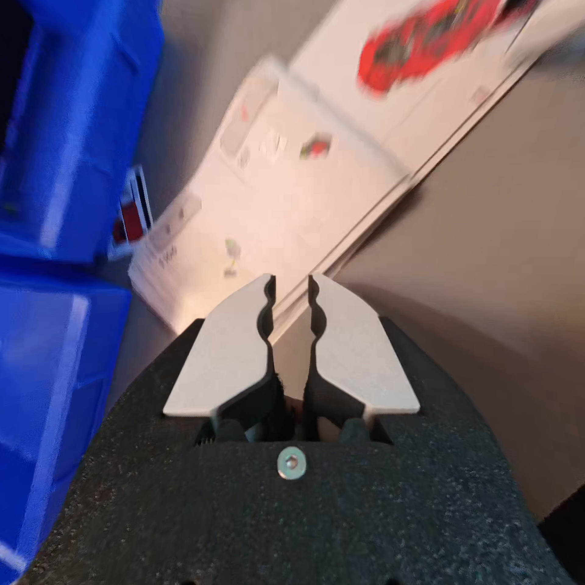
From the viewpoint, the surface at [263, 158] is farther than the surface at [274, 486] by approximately 13.6 cm.
